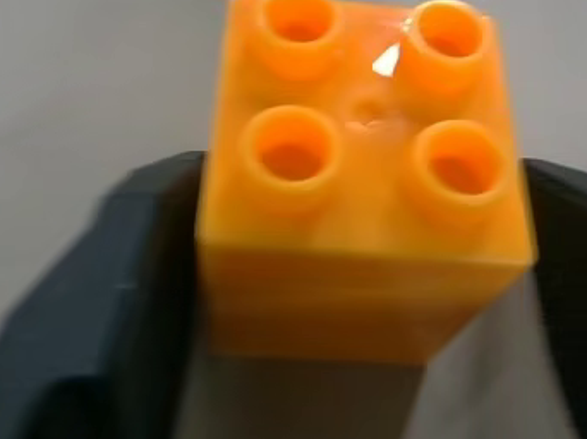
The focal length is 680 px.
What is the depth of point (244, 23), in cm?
8.8
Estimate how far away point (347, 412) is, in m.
0.092
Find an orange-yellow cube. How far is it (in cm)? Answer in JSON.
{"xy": [364, 213], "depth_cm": 7.3}
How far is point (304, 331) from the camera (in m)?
0.092
